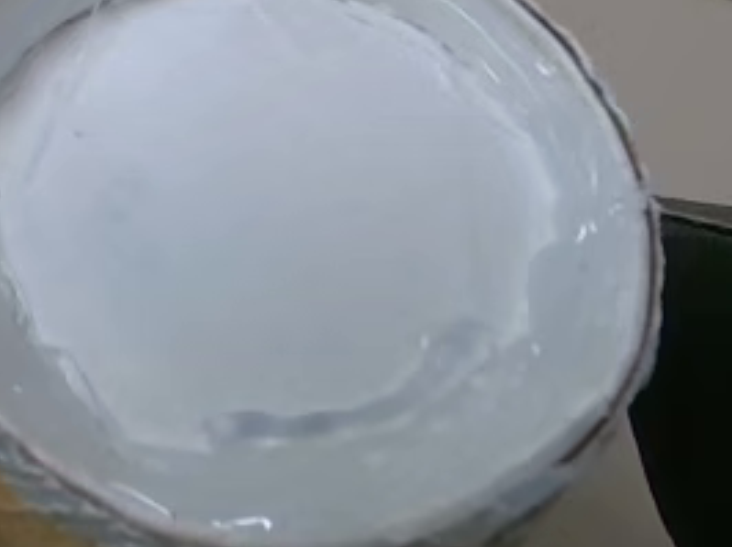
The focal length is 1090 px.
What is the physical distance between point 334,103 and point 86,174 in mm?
21

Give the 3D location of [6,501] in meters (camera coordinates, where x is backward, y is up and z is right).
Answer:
(-0.066, -0.014, -0.022)

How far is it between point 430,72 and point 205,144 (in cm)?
2.0

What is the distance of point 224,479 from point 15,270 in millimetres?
20

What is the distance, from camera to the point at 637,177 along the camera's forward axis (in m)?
0.087

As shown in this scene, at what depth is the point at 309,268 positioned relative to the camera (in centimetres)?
7.9

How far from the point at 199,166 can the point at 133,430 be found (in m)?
0.022

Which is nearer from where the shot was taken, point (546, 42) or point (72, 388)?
point (72, 388)

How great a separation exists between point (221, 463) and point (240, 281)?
14mm

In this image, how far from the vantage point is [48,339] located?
71 mm

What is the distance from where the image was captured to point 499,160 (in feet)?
0.283

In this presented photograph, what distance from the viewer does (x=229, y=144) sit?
83 mm

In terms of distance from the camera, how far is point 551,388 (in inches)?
3.01

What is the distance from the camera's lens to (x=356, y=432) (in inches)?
2.86

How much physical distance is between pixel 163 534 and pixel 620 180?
0.143 ft

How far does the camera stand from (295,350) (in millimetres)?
75

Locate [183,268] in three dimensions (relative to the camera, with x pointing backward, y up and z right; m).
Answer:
(-0.076, 0.000, -0.013)

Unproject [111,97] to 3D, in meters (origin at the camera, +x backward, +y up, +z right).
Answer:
(-0.082, 0.014, -0.020)

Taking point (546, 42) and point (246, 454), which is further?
point (546, 42)

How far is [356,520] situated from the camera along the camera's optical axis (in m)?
0.069
